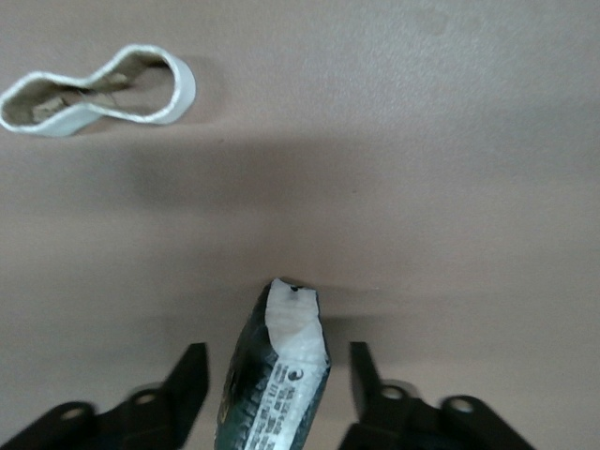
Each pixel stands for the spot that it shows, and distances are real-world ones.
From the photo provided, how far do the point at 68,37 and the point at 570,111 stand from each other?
0.650ft

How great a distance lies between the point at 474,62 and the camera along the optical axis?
0.138m

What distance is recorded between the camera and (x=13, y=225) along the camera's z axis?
0.530 feet

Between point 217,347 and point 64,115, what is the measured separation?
4.68 inches

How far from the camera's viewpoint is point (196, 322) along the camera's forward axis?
173 mm

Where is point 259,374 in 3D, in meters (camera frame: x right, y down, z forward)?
(-0.014, 0.049, 0.120)

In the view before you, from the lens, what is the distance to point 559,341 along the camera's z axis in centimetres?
17.0

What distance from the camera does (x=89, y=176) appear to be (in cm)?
15.5

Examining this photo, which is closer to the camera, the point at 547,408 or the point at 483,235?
the point at 483,235

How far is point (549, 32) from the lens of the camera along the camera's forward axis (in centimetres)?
13.4

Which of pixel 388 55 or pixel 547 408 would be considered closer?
pixel 388 55

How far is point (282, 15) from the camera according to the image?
13.5 centimetres

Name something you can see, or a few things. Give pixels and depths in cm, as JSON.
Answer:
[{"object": "little box", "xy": [272, 389], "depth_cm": 11.8}]

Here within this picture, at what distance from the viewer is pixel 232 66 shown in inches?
5.54

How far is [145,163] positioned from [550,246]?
0.178 m

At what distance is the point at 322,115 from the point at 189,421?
0.126 meters

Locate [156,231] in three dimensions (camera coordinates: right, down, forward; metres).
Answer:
(-0.065, 0.002, 0.161)
